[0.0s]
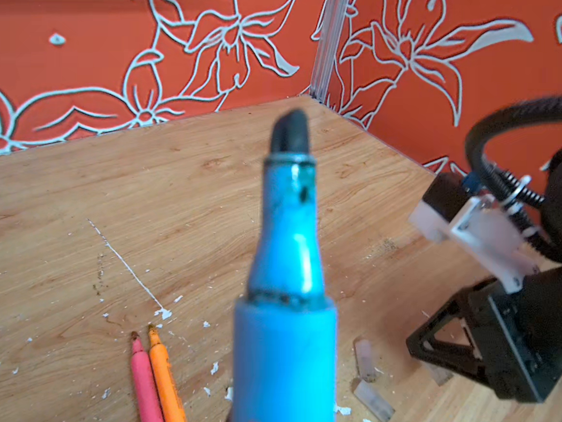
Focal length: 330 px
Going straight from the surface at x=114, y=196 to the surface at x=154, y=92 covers 25 cm.
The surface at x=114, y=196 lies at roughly 45 cm from the camera.
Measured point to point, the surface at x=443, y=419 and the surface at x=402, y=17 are 68 cm apart.
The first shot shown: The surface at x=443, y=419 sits 30 cm from the camera.
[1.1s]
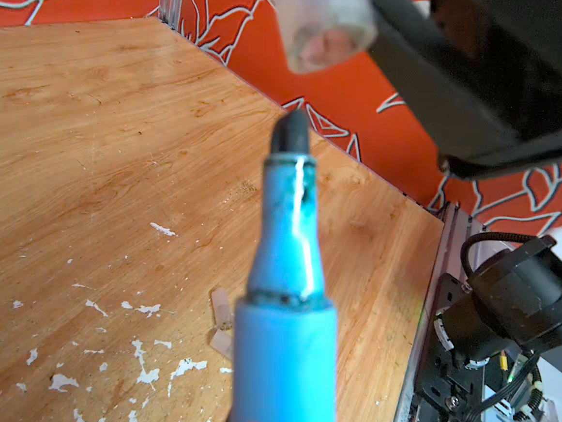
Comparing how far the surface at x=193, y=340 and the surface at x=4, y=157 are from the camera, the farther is the surface at x=4, y=157.
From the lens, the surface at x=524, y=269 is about 30 cm away.
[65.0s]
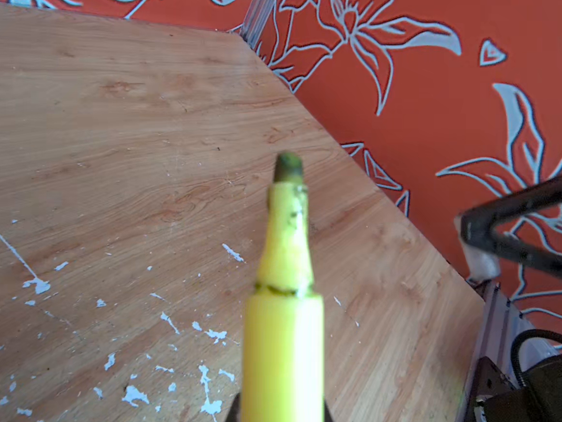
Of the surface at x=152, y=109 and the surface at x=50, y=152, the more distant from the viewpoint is the surface at x=152, y=109.
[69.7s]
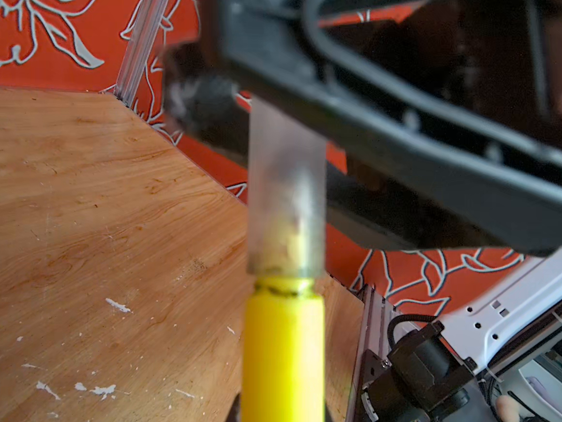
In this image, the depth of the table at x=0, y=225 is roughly 34 cm.
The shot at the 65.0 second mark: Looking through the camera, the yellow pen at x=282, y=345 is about 5 cm away.
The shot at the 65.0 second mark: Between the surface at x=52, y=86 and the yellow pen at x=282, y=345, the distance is 44 cm.
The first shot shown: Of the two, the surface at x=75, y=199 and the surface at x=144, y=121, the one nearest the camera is the surface at x=75, y=199.
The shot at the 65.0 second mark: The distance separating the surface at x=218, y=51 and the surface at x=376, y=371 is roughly 58 cm.
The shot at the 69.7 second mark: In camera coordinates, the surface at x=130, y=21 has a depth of 72 cm.
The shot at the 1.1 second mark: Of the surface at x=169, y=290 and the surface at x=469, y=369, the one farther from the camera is the surface at x=469, y=369.
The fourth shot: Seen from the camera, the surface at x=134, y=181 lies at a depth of 54 cm.
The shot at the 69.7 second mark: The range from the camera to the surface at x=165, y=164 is 64 cm.
